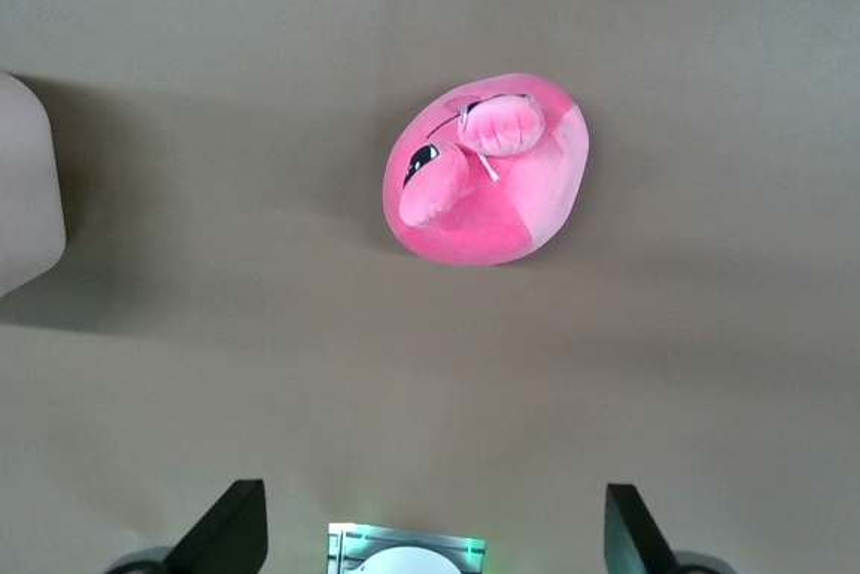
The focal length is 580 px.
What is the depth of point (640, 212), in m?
0.57
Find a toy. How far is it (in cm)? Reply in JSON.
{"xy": [485, 173], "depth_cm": 40.4}
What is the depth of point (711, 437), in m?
0.66
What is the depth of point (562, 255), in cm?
58.9
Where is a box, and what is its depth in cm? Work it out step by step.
Position in the image: (27, 181)
Opposite edges: (33, 93), (33, 278)
Apparent size = 278 - 93 = 185 px
True size ≈ 17.1 cm
Depth = focal length × true size / apparent size = 580 × 17.1 / 185 = 53.6 cm
